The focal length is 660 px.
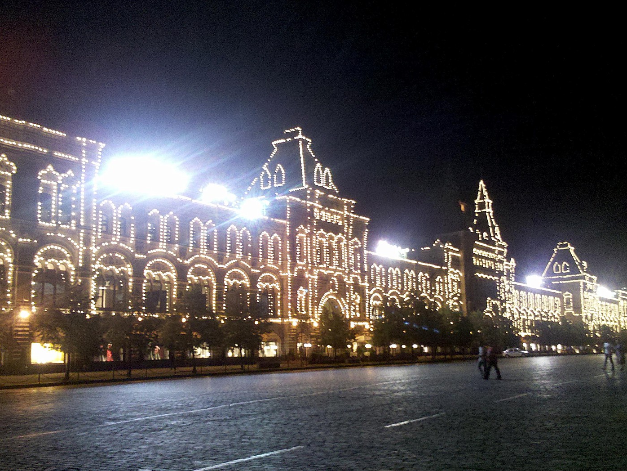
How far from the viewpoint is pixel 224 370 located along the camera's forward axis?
150 feet

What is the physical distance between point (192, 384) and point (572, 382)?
16521 millimetres

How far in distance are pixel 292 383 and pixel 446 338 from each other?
50.3 meters

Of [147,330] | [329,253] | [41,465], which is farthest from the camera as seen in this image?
[329,253]

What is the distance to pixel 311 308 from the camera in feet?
217

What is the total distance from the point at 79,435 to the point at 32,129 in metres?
34.6

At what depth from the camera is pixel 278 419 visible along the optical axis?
1498 centimetres

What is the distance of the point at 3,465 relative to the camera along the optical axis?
31.9 ft

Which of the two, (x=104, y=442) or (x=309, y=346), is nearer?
(x=104, y=442)

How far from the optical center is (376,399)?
19797mm

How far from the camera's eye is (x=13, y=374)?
39.8 meters

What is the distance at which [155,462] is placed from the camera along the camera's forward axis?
32.4 ft

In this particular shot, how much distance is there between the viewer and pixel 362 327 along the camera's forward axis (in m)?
73.4

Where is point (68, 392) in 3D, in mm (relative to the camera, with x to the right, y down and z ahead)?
(-9658, 6208, 26078)

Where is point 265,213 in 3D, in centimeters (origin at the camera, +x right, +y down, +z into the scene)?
(-461, -212, 6366)

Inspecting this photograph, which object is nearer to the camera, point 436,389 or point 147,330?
point 436,389

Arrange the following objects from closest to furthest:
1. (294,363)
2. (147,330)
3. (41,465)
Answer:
(41,465), (147,330), (294,363)

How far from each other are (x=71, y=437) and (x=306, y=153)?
58.3 meters

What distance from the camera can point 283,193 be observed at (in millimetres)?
69063

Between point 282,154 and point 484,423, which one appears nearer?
point 484,423

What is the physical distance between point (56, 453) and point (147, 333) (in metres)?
32.6

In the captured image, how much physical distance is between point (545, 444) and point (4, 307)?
33.3 meters

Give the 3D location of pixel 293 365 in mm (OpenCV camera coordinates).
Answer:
(-1605, 10424, 53031)
